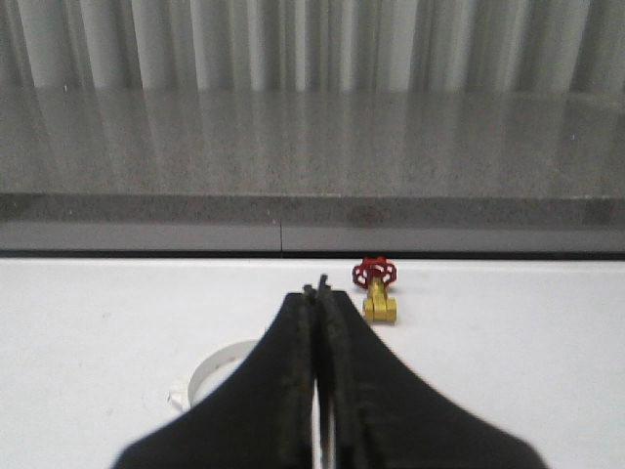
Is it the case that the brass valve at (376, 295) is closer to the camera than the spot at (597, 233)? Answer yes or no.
Yes.
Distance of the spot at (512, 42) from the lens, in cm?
It's roughly 105.7 centimetres from the lens.
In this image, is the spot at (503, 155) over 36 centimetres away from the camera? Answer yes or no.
Yes.
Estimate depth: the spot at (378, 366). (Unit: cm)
About 8.4 centimetres.
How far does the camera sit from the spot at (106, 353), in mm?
Around 485 millimetres.
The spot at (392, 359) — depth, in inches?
Looks like 3.4 inches.
